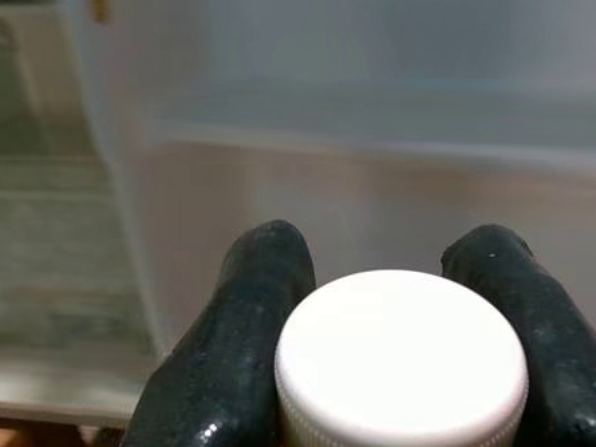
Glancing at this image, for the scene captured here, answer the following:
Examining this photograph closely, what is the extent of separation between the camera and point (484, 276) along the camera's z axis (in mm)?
76

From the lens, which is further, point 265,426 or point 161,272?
point 161,272

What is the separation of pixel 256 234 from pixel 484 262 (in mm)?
36

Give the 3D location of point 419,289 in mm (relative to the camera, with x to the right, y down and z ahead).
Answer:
(15, 8, 68)

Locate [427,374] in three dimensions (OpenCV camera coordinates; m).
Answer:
(0.014, 0.016, 0.058)

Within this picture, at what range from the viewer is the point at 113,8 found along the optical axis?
9.65 inches

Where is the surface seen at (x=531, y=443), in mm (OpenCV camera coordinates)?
(26, 25, 59)

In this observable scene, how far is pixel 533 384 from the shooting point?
5.9 centimetres

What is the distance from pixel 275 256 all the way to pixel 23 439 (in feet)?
2.29

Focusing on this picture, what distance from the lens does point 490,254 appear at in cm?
7.9

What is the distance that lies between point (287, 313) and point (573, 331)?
3.5 cm

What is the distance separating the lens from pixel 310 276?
83 millimetres

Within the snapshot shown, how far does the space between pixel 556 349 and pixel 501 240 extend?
0.03 metres

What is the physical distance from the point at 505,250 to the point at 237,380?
4.4cm

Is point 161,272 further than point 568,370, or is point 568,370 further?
point 161,272

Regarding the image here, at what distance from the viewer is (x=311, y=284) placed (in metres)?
0.08

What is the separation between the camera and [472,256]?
0.271 feet

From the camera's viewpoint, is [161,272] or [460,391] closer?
[460,391]

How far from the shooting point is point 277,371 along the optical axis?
62 millimetres

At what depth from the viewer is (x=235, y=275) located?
7.7 centimetres
